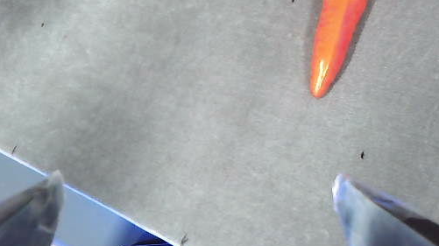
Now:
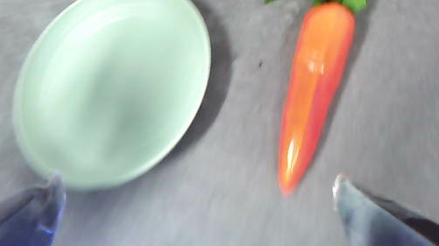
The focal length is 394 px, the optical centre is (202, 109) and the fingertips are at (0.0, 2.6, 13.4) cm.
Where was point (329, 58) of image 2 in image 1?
out of view
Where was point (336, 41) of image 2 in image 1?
out of view
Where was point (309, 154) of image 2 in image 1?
[338, 65]
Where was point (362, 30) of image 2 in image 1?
out of view
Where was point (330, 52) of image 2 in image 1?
out of view
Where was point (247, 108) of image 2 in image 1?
[281, 36]
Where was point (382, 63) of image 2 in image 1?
out of view
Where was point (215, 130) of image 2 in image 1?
[253, 54]
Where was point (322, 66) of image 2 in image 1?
out of view
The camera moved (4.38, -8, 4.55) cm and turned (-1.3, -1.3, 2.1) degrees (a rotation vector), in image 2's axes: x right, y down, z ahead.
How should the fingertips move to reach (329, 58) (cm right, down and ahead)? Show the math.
Same point in image 1: out of view, so can't triangulate
Depth: about 28.7 cm
Right of the camera = (x - centre x) * depth / focal length = (329 - 202) * 28.7 / 394 = 9.3 cm
Down from the camera = (y - centre y) * depth / focal length = (58 - 109) * 28.7 / 394 = -3.7 cm
From the fingertips = (right, down, depth) - fingertips = (9.3, -3.7, 28.7) - (0.0, 2.6, 13.4) = (9.3, -6.3, 15.3) cm
Would the fingertips close on that exact spot? no
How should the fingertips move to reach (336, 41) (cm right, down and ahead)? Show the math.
Same point in image 1: out of view, so can't triangulate
Depth: about 28.9 cm
Right of the camera = (x - centre x) * depth / focal length = (336 - 202) * 28.9 / 394 = 9.8 cm
Down from the camera = (y - centre y) * depth / focal length = (41 - 109) * 28.9 / 394 = -5.0 cm
From the fingertips = (right, down, depth) - fingertips = (9.8, -5.0, 28.9) - (0.0, 2.6, 13.4) = (9.8, -7.6, 15.5) cm
Would the fingertips close on that exact spot? no
